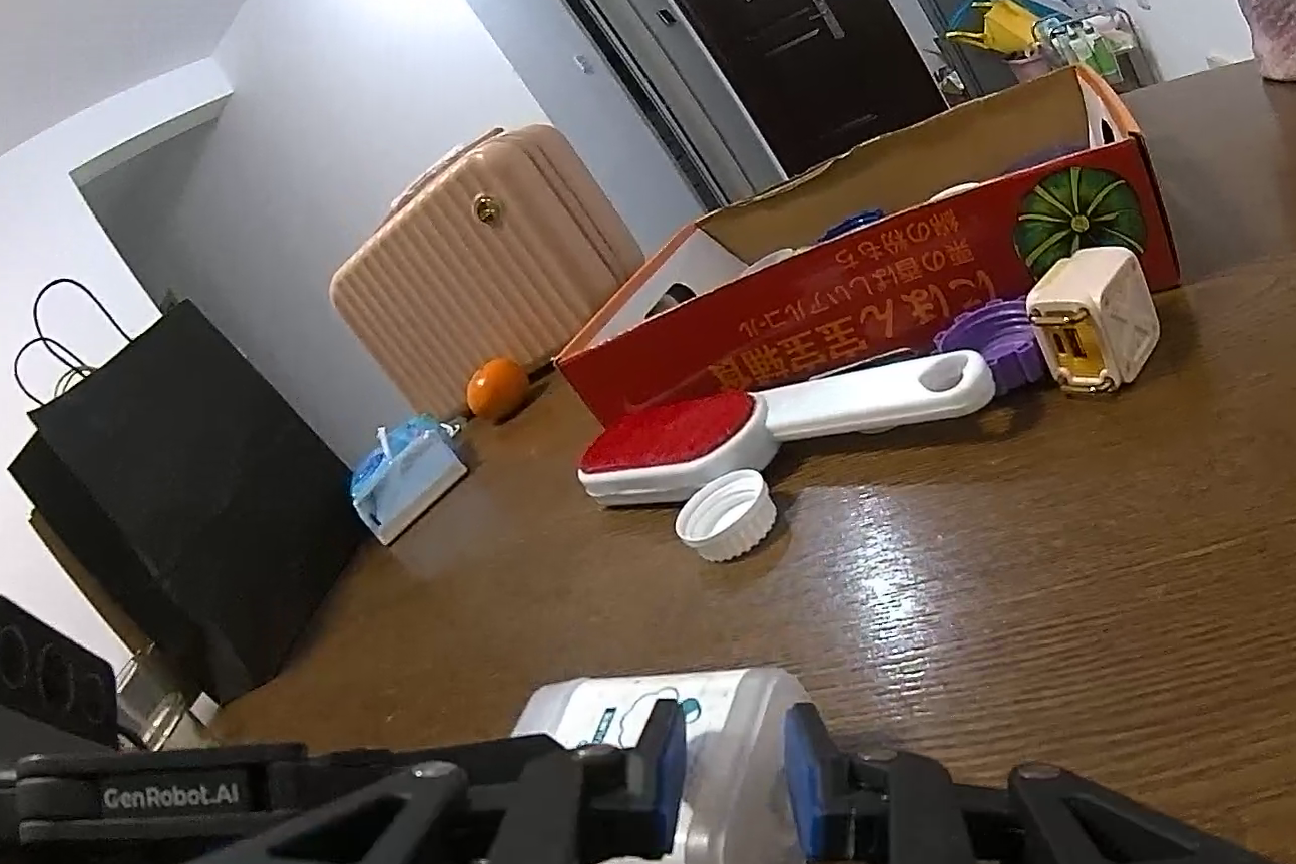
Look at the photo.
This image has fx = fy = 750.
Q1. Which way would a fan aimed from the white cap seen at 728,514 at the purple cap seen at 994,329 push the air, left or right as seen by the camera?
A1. Right

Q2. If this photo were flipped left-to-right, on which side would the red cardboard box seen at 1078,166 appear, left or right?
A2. Left

